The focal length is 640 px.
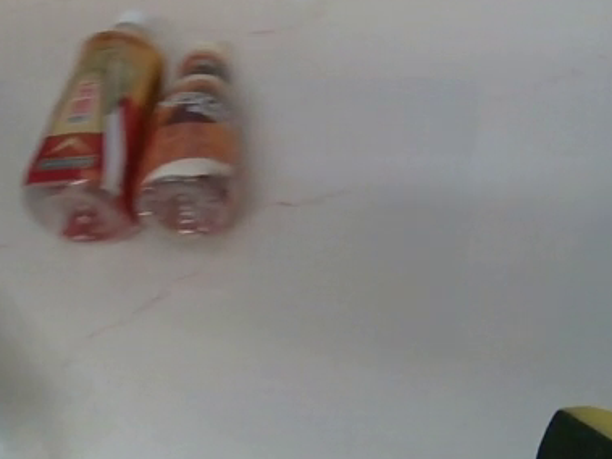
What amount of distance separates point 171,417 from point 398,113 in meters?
0.238

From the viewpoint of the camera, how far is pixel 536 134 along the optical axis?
1.314 feet

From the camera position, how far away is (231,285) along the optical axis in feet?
1.214

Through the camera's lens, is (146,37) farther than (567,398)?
Yes

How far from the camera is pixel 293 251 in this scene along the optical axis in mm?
377

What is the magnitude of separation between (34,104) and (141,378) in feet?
0.874

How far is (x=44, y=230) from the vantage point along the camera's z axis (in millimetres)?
413

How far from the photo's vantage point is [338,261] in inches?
14.54

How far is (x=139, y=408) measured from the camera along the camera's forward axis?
0.335 m

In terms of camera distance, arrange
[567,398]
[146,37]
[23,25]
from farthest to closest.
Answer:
[23,25] > [146,37] > [567,398]

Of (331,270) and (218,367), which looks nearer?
(218,367)

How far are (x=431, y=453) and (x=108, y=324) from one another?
0.622 ft

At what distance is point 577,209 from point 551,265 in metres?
0.040

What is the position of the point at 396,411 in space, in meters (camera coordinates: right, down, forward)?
(0.043, 0.088, 0.319)

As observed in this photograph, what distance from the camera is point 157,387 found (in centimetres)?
34.0

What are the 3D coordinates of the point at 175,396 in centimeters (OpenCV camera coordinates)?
(-7.0, 8.9, 33.6)

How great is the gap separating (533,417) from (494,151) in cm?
16.0

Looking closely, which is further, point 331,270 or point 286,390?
point 331,270

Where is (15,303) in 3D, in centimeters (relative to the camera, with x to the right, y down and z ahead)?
(-18.4, 4.7, 38.3)

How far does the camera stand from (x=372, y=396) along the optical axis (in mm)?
324

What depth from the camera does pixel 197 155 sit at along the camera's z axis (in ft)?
1.145

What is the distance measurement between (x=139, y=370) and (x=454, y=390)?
16.5 centimetres

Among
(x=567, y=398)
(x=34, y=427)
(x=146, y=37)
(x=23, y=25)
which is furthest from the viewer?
(x=23, y=25)
